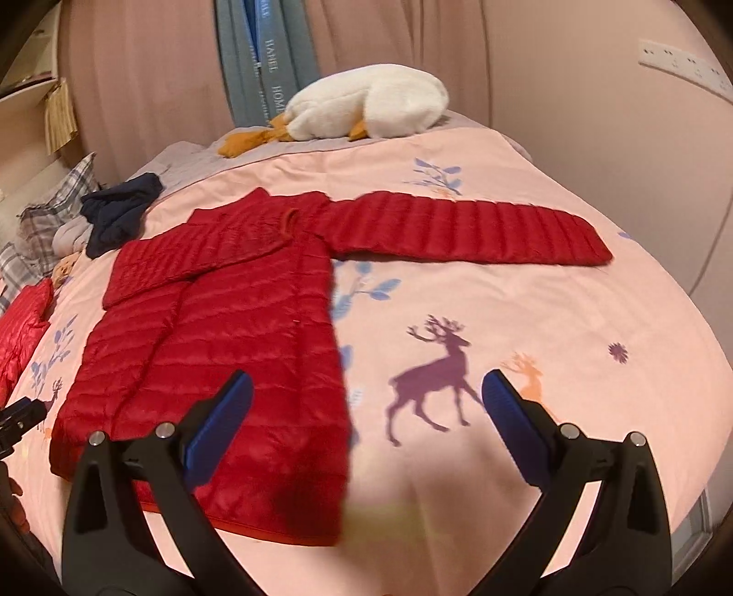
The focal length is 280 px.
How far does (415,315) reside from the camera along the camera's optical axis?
10.81 inches

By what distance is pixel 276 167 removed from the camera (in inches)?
25.18

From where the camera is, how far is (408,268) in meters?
0.331

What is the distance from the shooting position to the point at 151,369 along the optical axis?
0.701ft

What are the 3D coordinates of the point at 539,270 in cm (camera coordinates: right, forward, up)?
(21.1, 30.0, 2.7)

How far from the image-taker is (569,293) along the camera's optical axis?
267mm

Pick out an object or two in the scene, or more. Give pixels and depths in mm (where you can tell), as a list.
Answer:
- wall [619,115]
- bare bedspread [527,312]: 256 mm

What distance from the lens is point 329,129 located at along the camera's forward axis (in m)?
0.748

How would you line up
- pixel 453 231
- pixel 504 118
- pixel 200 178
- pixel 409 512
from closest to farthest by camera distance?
pixel 409 512 < pixel 453 231 < pixel 200 178 < pixel 504 118

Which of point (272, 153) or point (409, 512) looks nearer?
point (409, 512)

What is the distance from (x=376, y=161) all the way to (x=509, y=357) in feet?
1.927

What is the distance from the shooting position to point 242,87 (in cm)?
98.8

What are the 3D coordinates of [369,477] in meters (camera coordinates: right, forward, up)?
(0.001, 0.165, -0.127)

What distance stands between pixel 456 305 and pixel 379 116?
2.028 ft

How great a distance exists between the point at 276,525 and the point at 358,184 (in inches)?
22.44

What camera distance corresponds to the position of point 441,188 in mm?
498

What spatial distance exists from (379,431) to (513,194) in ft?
1.536

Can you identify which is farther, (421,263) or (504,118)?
(504,118)
